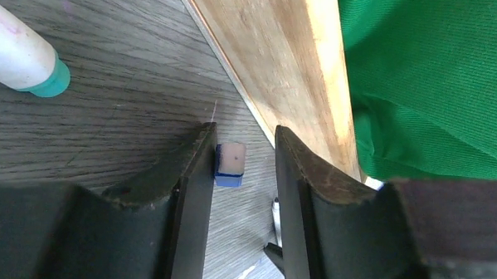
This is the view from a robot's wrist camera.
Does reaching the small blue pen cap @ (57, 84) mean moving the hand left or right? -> left
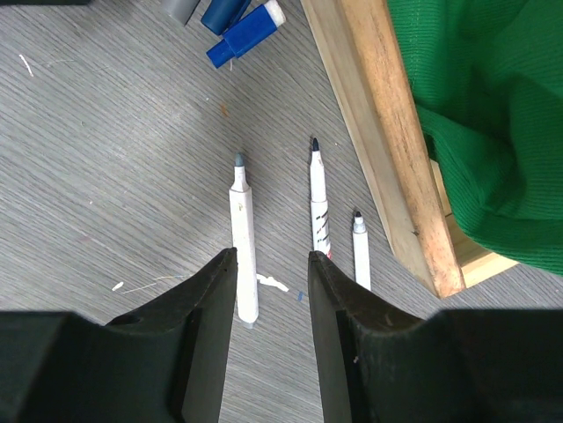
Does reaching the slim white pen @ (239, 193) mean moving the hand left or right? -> left
